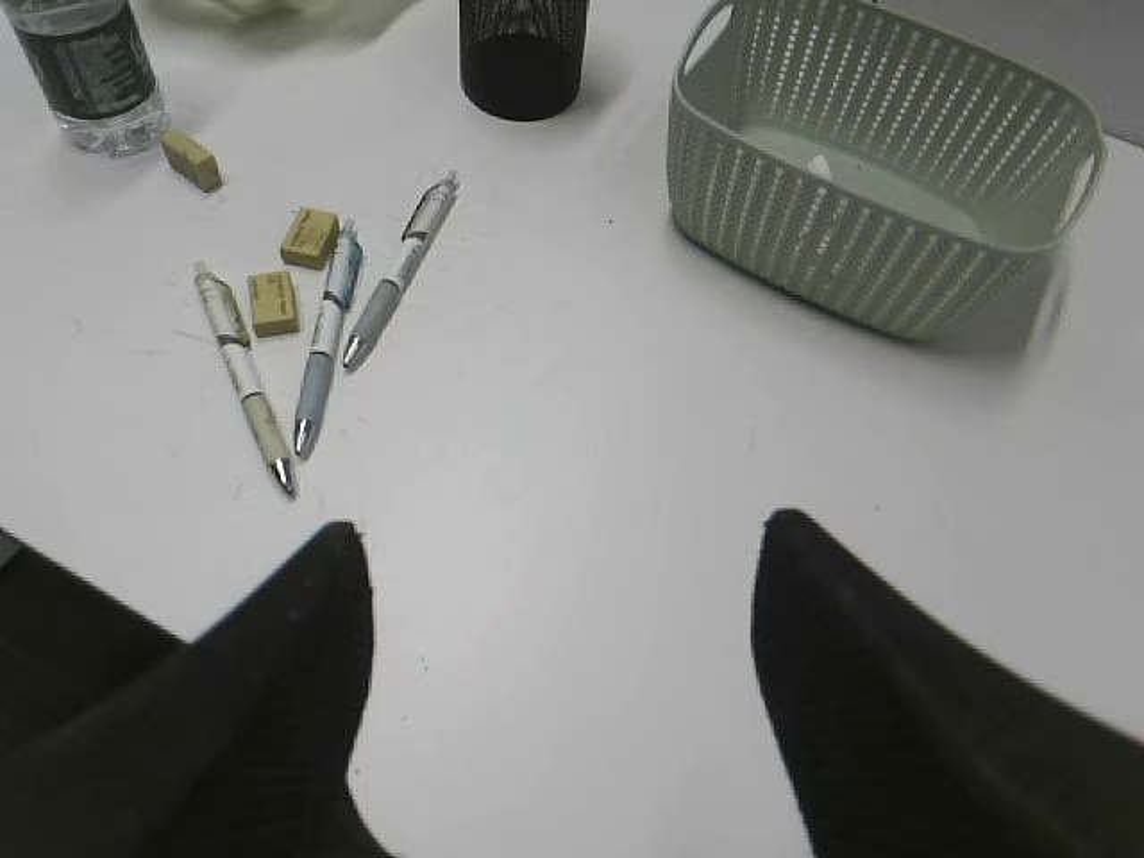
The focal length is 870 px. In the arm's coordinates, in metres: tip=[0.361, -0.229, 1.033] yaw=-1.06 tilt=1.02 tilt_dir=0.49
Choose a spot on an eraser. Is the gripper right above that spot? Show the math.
Eraser: at (311, 236)
Going straight down, the gripper lands at: (531, 841)
Gap right in the image ≈ -0.119 m
Gap up in the image ≈ 0.287 m
Image right, in the arm's axes = (cos(yaw), sin(yaw)) = (cos(-1.06), sin(-1.06)) = (0.489, -0.872)
Image up, in the arm's axes = (-sin(yaw), cos(yaw)) = (0.872, 0.489)
Move = gap right * image right + gap up * image up = -0.119 * (0.489, -0.872) + 0.287 * (0.872, 0.489) = (0.192, 0.244) m
Target = tip + move = (0.361, -0.229) + (0.192, 0.244) = (0.553, 0.015) m
Length of the move = sqrt(0.192^2 + 0.244^2) = 0.310 m
Lined up (within 0.02 m)? 0.310 >= 0.02, so no
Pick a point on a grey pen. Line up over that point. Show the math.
Grey pen: at (435, 206)
Going straight down, the gripper lands at: (531, 841)
Gap right in the image ≈ -0.057 m
Gap up in the image ≈ 0.318 m
Image right, in the arm's axes = (cos(yaw), sin(yaw)) = (cos(-1.06), sin(-1.06)) = (0.489, -0.872)
Image up, in the arm's axes = (-sin(yaw), cos(yaw)) = (0.872, 0.489)
Move = gap right * image right + gap up * image up = -0.057 * (0.489, -0.872) + 0.318 * (0.872, 0.489) = (0.249, 0.205) m
Target = tip + move = (0.361, -0.229) + (0.249, 0.205) = (0.610, -0.024) m
Length of the move = sqrt(0.249^2 + 0.205^2) = 0.323 m
Lined up already (within 0.02 m)? 0.323 >= 0.02, so no
